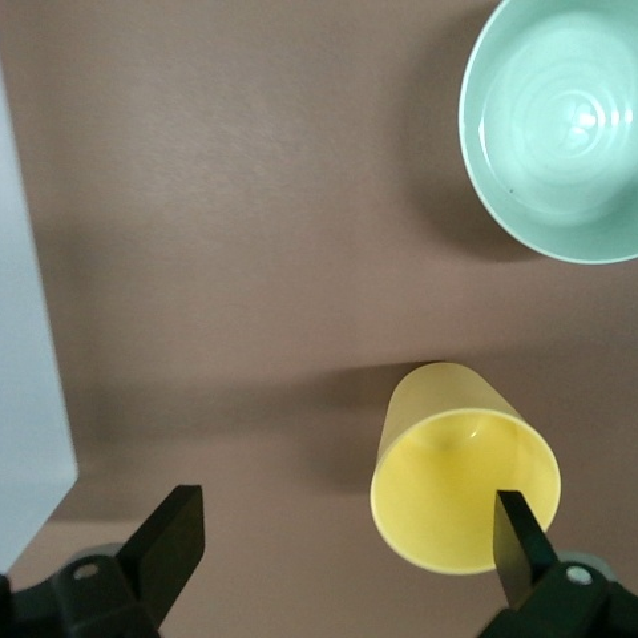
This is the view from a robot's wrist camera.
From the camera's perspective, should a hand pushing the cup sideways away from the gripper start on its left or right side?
left
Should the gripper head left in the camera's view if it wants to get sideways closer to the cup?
no
